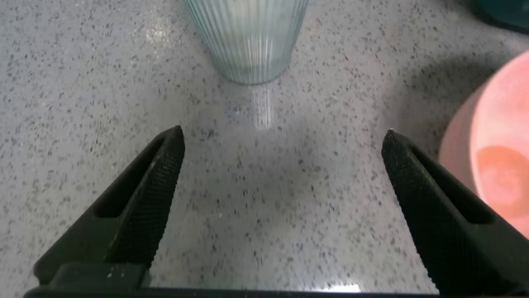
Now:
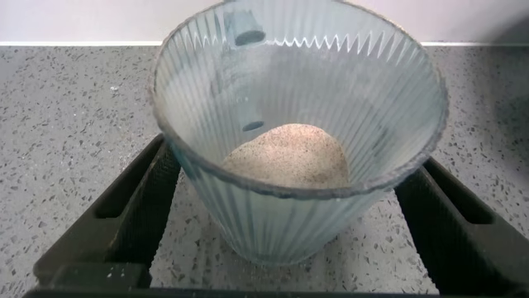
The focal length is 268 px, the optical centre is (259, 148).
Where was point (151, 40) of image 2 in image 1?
out of view
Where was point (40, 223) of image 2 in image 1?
[92, 87]
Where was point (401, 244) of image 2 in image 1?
[341, 60]
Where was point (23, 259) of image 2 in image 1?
[93, 109]
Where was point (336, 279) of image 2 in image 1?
[298, 86]
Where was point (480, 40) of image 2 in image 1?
out of view
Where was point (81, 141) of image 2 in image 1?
[93, 26]
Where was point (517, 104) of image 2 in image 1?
out of view
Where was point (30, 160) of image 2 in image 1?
[61, 46]
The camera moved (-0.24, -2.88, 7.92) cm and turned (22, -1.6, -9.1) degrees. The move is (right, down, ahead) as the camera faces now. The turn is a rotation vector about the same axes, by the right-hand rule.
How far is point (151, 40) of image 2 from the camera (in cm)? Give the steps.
Same point in image 1: out of view, so can't triangulate
Estimated depth ~ 25.5 cm
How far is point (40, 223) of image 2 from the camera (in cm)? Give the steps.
Same point in image 1: (92, 87)
Lens distortion: small
Without the rotation = (92, 87) rotated by (-22, 1.6, 9.1) degrees = (110, 167)
Disparity in x = 110 - 40 = 70 px
Pixels from centre = 110 - 259 = -149 px
Depth = (focal length * move right - pixels from centre * move ahead) / disparity = (268 * (-0.24) - (-149) * 7.92) / 70 = (-64.32 - (-1180.08)) / 70 = 1115.76 / 70 = 15.9 cm
